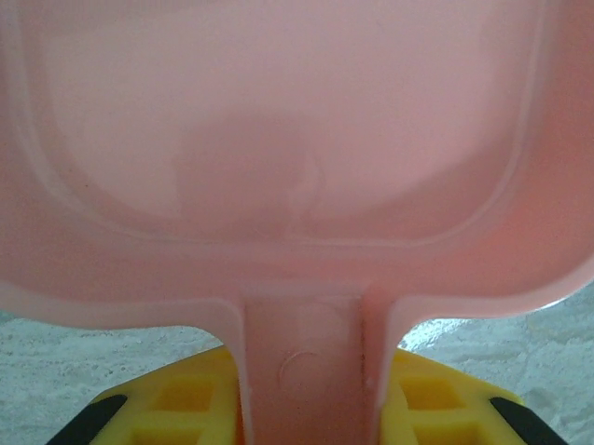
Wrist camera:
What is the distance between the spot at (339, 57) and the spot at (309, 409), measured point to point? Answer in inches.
They're about 3.0 in apart.
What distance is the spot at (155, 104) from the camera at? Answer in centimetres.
Its depth is about 8.5 cm.
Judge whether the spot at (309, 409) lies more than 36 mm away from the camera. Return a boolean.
True
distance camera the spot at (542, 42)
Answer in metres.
I'd estimate 0.088 m.
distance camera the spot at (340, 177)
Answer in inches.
It's about 3.6 in away.
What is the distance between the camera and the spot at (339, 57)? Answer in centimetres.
The spot at (339, 57) sits about 8.7 cm away.
